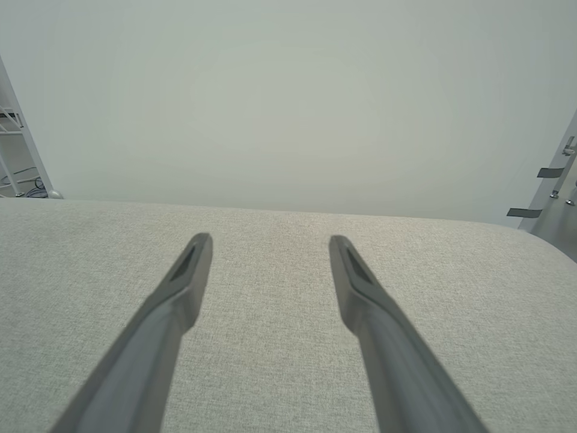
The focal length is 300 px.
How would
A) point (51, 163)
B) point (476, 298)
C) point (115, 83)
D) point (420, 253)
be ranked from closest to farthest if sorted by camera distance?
point (476, 298) < point (420, 253) < point (115, 83) < point (51, 163)

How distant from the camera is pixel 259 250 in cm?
37.1

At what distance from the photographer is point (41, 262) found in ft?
1.07

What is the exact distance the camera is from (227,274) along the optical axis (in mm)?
328

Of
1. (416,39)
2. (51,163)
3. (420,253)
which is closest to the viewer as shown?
(420,253)

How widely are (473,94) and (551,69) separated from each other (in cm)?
12.3

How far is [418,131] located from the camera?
1.947 feet

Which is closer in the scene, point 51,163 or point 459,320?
point 459,320

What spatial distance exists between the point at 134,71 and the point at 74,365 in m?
0.57

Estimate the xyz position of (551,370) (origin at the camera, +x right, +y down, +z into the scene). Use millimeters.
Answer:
(221, 130, 258)

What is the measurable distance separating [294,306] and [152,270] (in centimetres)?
16.7

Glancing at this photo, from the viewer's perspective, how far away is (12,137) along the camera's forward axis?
2.05 metres

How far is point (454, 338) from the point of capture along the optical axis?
27.7cm

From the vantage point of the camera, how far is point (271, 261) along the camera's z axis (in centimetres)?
35.2

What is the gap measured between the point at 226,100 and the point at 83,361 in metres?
0.51

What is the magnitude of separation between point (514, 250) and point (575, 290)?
0.08 m

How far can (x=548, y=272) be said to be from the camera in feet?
1.24

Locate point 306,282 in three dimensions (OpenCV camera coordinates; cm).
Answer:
(1.9, 7.3, 32.4)

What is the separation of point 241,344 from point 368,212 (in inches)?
19.96

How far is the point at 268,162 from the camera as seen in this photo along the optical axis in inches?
25.81

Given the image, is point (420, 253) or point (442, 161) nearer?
point (420, 253)

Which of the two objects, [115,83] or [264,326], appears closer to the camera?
[264,326]

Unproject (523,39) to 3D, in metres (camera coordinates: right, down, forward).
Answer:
(0.385, -0.290, 0.498)
